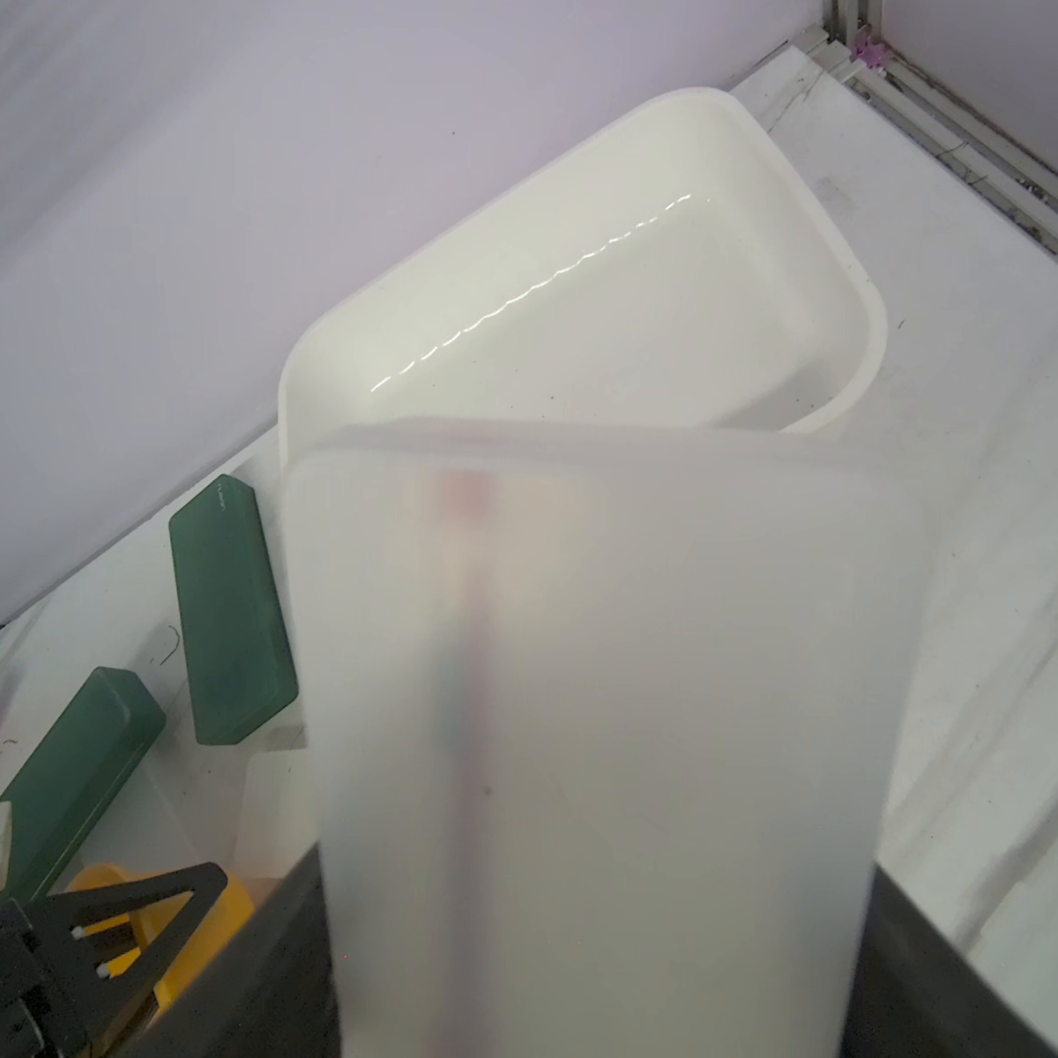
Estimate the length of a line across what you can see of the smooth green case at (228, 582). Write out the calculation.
Real span ≈ 19.8 cm
Edges: (215, 480), (249, 734)
Apparent span = √((249 − 215)² + (734 − 480)²) = 256 px
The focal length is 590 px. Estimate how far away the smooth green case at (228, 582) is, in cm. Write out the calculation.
Depth = focal length × real span ÷ apparent span = 590 × 19.8 ÷ 256 = 45.6 cm
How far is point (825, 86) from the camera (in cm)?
42.0
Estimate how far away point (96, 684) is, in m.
0.44
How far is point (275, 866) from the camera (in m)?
0.35
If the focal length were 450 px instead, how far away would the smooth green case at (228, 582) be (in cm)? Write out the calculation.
Depth = focal length × real span ÷ apparent span = 450 × 19.8 ÷ 256 = 34.8 cm
